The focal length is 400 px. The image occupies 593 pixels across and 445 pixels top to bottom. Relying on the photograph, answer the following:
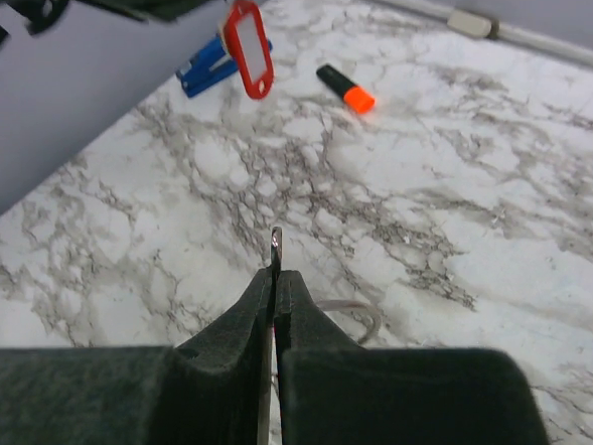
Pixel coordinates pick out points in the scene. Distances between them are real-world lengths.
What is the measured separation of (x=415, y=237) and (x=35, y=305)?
434 mm

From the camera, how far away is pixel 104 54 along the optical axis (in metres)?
0.57

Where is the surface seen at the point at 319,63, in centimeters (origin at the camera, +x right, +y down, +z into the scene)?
(3.3, -22.5, 56.6)

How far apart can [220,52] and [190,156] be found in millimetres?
164

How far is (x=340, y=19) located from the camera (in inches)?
24.04

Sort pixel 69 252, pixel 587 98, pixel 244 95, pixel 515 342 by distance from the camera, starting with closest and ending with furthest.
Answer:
pixel 515 342 < pixel 587 98 < pixel 69 252 < pixel 244 95

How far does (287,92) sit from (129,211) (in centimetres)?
26.4

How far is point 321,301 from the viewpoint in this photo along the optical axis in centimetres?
38.3

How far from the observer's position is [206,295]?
41.3 centimetres

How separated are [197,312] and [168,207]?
149mm

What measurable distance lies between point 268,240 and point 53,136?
38.8 cm

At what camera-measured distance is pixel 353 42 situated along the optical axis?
575 mm

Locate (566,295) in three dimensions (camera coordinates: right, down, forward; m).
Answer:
(0.232, 0.063, 0.337)

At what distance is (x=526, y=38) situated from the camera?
51.0 centimetres

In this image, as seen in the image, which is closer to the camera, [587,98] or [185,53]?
[587,98]

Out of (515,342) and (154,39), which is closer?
(515,342)

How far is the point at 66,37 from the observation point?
1.739 feet

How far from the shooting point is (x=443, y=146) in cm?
44.6

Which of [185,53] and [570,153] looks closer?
[570,153]

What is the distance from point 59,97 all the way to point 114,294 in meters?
0.32

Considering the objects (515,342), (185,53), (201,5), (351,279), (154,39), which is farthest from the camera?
(185,53)

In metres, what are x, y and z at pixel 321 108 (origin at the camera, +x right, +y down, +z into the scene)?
(0.033, -0.149, 0.518)

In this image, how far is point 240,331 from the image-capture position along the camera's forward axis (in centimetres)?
8.6
